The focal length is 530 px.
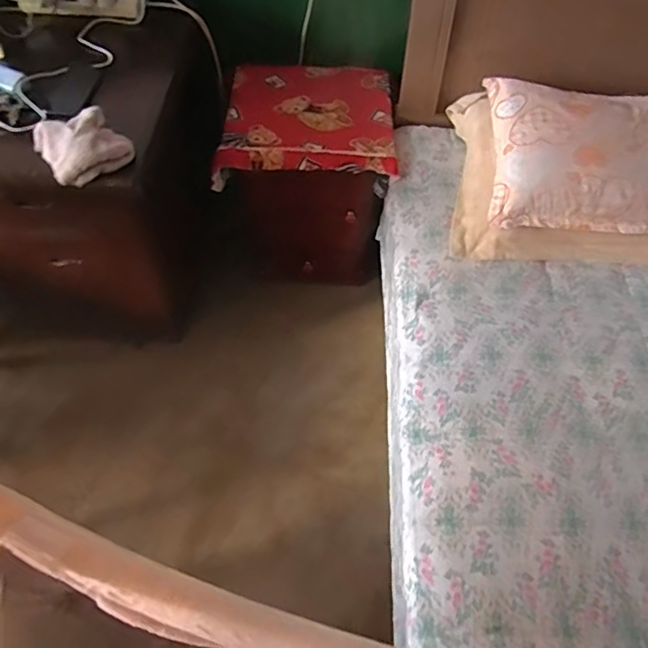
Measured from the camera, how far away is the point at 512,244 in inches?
45.15

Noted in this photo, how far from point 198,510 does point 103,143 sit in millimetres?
913

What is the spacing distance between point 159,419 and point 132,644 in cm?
54.1

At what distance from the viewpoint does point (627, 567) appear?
0.815m

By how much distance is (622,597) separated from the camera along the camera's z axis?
0.796 m

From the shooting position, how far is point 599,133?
109.3 cm

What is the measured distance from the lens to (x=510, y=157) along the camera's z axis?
110.6 cm

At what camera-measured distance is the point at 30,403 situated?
1.547 metres

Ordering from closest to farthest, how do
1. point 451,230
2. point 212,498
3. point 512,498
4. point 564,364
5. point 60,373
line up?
point 512,498
point 564,364
point 451,230
point 212,498
point 60,373

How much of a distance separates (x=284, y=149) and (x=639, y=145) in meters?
0.759

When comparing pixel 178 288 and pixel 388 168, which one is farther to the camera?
pixel 178 288

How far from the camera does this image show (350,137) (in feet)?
4.209

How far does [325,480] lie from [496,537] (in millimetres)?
623

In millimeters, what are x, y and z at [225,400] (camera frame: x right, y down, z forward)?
(-284, 221, 1523)

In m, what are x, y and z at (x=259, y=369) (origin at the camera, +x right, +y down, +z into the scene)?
(-0.190, 0.132, 1.555)

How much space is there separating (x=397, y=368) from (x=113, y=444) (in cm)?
84.6

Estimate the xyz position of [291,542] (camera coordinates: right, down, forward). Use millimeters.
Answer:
(-81, 538, 1308)

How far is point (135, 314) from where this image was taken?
146.1 centimetres

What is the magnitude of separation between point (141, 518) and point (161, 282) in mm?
611

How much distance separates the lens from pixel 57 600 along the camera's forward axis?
1.227 m

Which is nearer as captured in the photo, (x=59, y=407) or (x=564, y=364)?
(x=564, y=364)

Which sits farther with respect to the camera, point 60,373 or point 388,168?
point 60,373

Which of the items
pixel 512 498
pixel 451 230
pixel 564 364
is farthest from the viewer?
pixel 451 230
